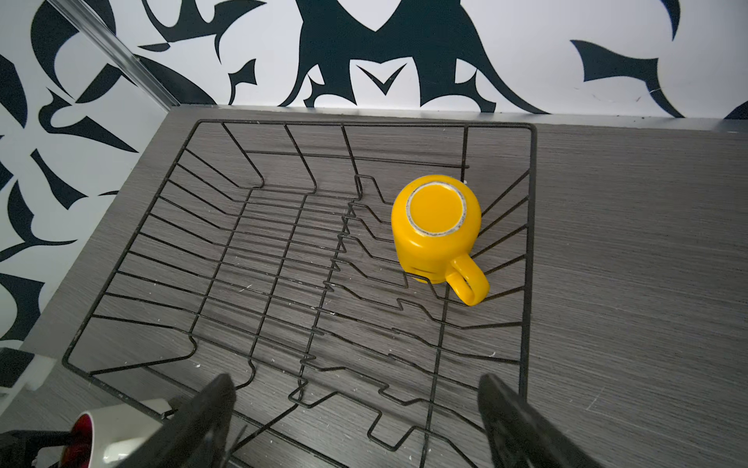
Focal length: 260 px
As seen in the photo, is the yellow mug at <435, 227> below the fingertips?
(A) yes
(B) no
B

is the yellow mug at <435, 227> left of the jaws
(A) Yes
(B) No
B

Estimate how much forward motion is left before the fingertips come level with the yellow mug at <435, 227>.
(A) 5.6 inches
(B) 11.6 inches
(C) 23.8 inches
A

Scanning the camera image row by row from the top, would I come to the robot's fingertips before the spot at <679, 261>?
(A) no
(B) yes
A

